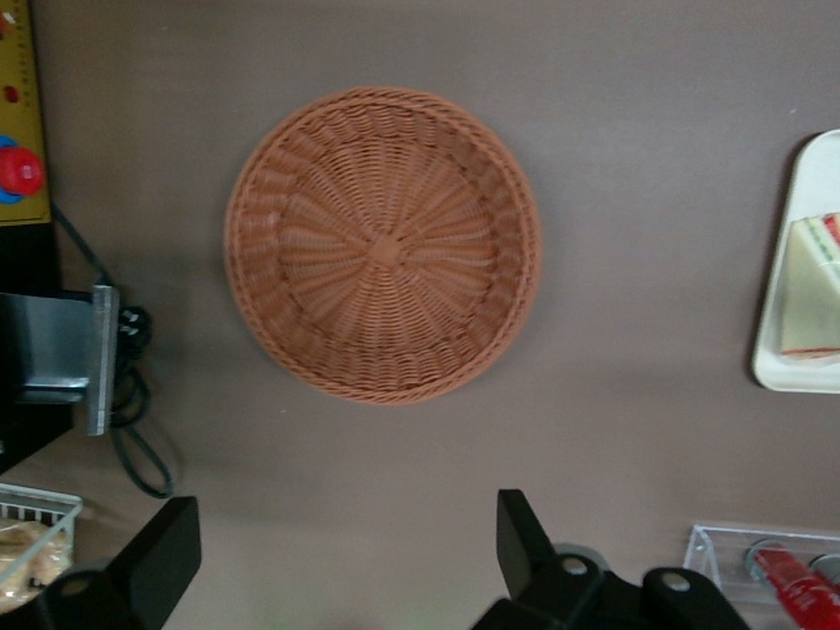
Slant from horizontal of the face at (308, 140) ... 58 degrees
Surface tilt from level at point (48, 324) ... 23 degrees
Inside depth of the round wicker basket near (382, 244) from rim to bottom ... 46 mm
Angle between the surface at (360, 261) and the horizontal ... 1 degree
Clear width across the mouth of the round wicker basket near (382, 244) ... 274 mm
